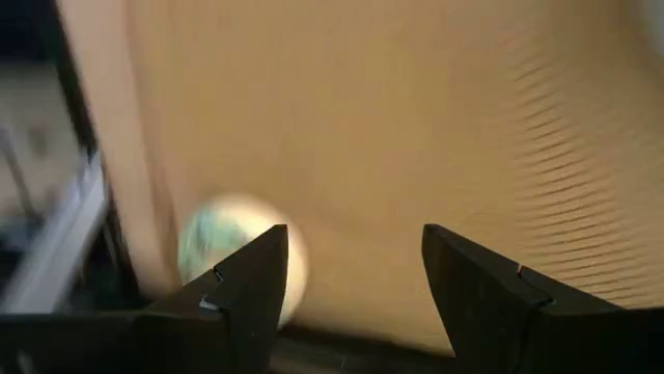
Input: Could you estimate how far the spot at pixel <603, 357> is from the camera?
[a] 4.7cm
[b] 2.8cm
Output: [a]
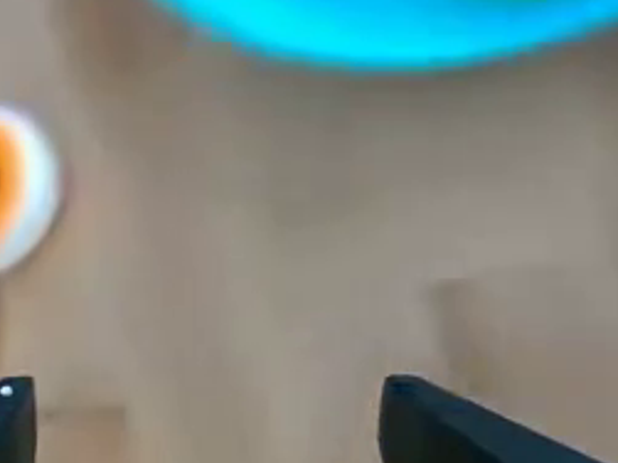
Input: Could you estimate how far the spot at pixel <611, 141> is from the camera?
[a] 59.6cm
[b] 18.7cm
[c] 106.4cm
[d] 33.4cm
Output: [b]
